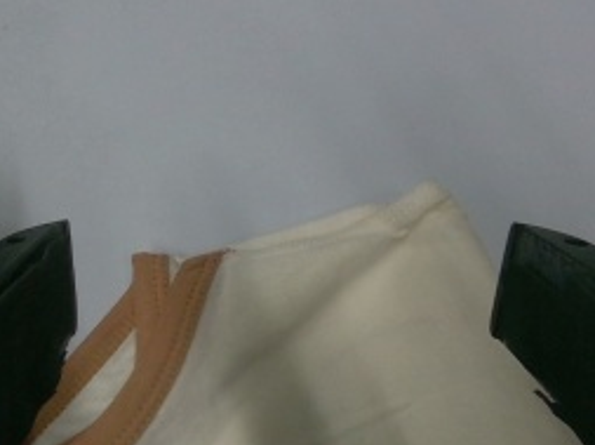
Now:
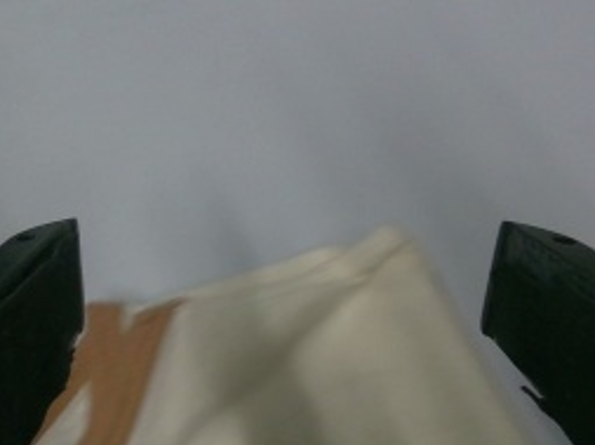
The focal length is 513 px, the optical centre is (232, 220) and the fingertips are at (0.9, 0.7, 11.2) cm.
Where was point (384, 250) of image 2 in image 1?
[423, 206]
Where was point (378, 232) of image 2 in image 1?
[417, 189]
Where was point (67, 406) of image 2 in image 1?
[114, 350]
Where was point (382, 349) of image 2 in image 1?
[421, 298]
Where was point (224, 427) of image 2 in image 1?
[265, 371]
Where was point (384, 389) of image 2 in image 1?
[423, 337]
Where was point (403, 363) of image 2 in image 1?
[441, 312]
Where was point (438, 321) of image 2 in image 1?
[476, 273]
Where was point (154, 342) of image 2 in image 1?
[200, 289]
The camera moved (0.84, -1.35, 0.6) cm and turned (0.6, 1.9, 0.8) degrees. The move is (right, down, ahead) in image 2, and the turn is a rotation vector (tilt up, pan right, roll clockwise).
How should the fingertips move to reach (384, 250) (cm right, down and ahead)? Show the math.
Match in image 1: (423, 206)
Lens distortion: small
Corrected for the turn = (423, 206) rotated by (-0.6, -1.9, -0.8) degrees = (404, 209)
Shift in y = 209 - 250 = -41 px
Pixels from centre = 209 - 220 = -11 px
Depth = (focal length * move down - pixels from centre * move ahead) / shift = (513 * (-1.35) - (-11) * 0.6) / (-41) = (-692.55 - (-6.6)) / (-41) = -685.95 / (-41) = 16.7 cm
Right of the camera = (x - centre x) * depth / focal length = (384 - 232) * 16.7 / 513 = 4.9 cm
Down from the camera = (y - centre y) * depth / focal length = (250 - 220) * 16.7 / 513 = 1.0 cm
Offset = (right, down, depth) - fingertips = (4.9, 1.0, 16.7) - (0.9, 0.7, 11.2) = (4.0, 0.3, 5.5) cm
Between the fingers? no
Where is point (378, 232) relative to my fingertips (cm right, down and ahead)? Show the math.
Match in image 1: (417, 189)
Lens distortion: small
Corrected for the turn = (417, 189) rotated by (-0.6, -1.9, -0.8) degrees = (397, 192)
Shift in y = 192 - 232 = -40 px
Pixels from centre = 192 - 220 = -28 px
Depth = (focal length * move down - pixels from centre * move ahead) / shift = (513 * (-1.35) - (-28) * 0.6) / (-40) = (-692.55 - (-16.8)) / (-40) = -675.75 / (-40) = 16.9 cm
Right of the camera = (x - centre x) * depth / focal length = (378 - 232) * 16.9 / 513 = 4.8 cm
Down from the camera = (y - centre y) * depth / focal length = (232 - 220) * 16.9 / 513 = 0.4 cm
Offset = (right, down, depth) - fingertips = (4.8, 0.4, 16.9) - (0.9, 0.7, 11.2) = (3.9, -0.3, 5.7) cm
Between the fingers? no
